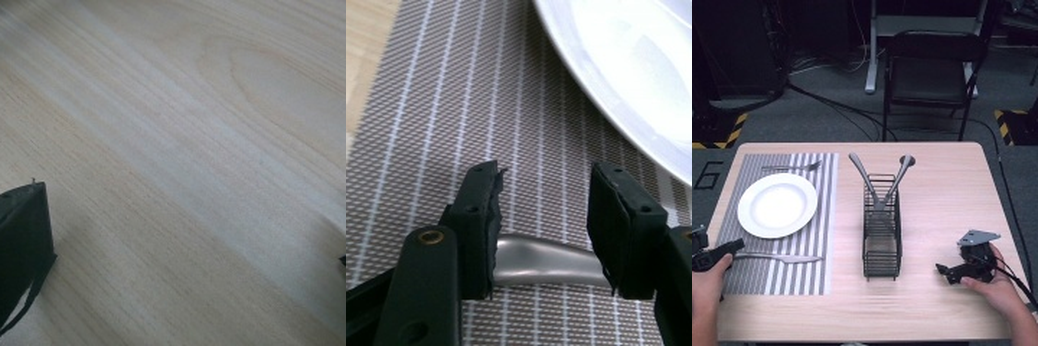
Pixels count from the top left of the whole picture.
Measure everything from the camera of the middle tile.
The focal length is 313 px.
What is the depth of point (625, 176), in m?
0.089
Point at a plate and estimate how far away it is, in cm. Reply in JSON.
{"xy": [675, 80], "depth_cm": 22.2}
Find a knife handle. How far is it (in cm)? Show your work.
Position in the image: (541, 263)
Edge pixels: (551, 241), (551, 283)
Size in pixels = 283 - 241 = 42 px
Real size ≈ 1.4 cm
Distance from the camera = focal length * real size / size in pixels = 313 * 1.4 / 42 = 10.4 cm
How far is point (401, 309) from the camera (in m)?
0.050
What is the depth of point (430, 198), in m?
0.116
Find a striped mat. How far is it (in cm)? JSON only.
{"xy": [430, 130], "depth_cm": 12.7}
